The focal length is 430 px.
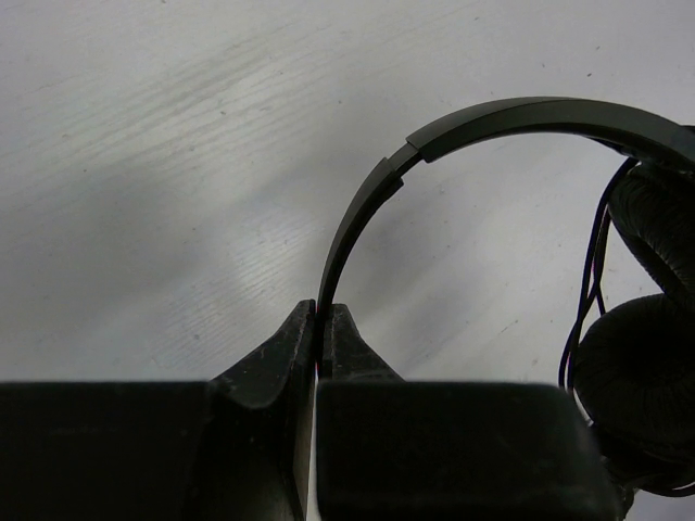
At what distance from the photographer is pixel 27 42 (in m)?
0.179

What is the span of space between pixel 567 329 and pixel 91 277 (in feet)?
1.206

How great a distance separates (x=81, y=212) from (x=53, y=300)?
0.144ft

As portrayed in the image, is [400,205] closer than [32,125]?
No

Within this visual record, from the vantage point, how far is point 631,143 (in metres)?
0.105

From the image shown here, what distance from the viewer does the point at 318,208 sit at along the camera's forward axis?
0.823 ft

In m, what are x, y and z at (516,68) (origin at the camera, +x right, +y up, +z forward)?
(0.125, 0.138, 0.298)

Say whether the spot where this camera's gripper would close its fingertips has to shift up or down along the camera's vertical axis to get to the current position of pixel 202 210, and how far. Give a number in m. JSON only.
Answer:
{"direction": "up", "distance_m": 0.045}

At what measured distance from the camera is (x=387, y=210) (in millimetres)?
272

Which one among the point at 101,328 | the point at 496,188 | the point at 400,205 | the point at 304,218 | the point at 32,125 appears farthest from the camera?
the point at 496,188

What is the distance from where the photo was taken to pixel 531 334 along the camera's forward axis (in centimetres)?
35.5

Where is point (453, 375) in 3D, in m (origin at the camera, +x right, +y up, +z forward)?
(0.087, -0.084, 0.323)

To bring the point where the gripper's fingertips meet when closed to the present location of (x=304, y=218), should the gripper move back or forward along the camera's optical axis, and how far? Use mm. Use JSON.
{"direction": "forward", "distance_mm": 99}

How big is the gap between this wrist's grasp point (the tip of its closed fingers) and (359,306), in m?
0.128

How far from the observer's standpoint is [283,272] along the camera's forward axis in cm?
24.8

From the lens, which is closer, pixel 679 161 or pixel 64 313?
pixel 679 161

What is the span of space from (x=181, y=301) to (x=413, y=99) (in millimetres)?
183

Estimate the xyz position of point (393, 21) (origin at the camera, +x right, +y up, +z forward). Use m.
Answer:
(0.032, 0.144, 0.250)

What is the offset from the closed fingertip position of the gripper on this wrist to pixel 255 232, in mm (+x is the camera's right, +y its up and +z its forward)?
(-41, 34, 88)

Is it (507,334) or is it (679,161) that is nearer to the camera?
(679,161)

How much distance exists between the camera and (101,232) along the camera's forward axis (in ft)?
0.669

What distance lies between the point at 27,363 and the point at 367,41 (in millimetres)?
245

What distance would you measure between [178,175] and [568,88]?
11.53 inches

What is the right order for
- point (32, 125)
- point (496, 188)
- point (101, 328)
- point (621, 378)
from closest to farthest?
point (621, 378), point (32, 125), point (101, 328), point (496, 188)

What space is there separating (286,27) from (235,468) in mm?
230

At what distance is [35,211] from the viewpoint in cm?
19.1

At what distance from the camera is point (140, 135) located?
204 millimetres
